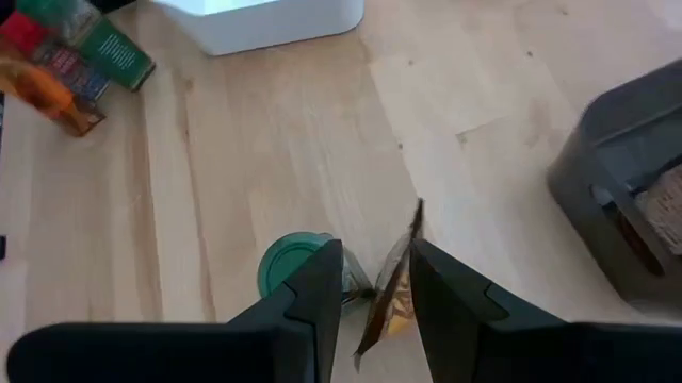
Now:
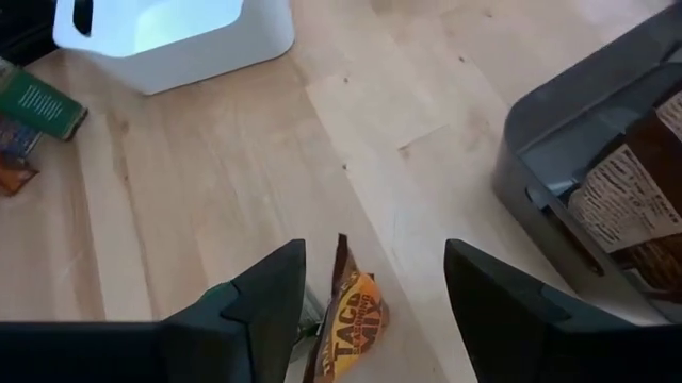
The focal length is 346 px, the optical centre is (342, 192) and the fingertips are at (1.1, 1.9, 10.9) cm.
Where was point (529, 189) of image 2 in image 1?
[593, 185]
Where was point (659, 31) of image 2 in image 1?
out of view
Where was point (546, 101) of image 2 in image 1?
[627, 99]
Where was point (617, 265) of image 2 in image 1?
[679, 267]
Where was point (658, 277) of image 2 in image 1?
out of view
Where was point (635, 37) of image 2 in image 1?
out of view
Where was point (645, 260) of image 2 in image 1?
out of view
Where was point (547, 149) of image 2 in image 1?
[620, 148]
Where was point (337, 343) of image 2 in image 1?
[394, 303]
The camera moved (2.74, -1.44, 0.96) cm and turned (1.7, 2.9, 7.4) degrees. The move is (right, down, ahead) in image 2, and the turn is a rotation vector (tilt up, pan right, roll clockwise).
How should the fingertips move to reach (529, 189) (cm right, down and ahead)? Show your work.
Match in image 1: (593, 185)
Lens distortion: small
Corrected for the turn = (593, 185) rotated by (-1.7, -2.9, -7.4) degrees = (565, 165)
Disparity in x = 565 - 529 = 36 px
Pixels from centre = 565 - 342 = 223 px
Depth = (focal length · move right - pixels from centre · move ahead) / disparity = (346 · 2.74 - 223 · 0.96) / 36 = (948.04 - 214.08) / 36 = 733.96 / 36 = 20.4 cm
Right of the camera = (x - centre x) · depth / focal length = (529 - 342) · 20.4 / 346 = 11.0 cm
Down from the camera = (y - centre y) · depth / focal length = (189 - 192) · 20.4 / 346 = -0.2 cm
From the fingertips = (right, down, depth) - fingertips = (11.0, -0.2, 20.4) - (1.1, 1.9, 10.9) = (9.9, -2.1, 9.5) cm
Between the fingers? no
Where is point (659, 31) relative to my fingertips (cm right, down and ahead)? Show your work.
Match in image 1: out of view, so can't triangulate
Depth by eye ≈ 20.0 cm
Right of the camera ≈ 18.5 cm
Down from the camera ≈ -9.4 cm
From the fingertips = (right, down, depth) - fingertips = (18.5, -9.4, 20.0) - (1.1, 1.9, 10.9) = (17.4, -11.3, 9.1) cm
Between the fingers? no
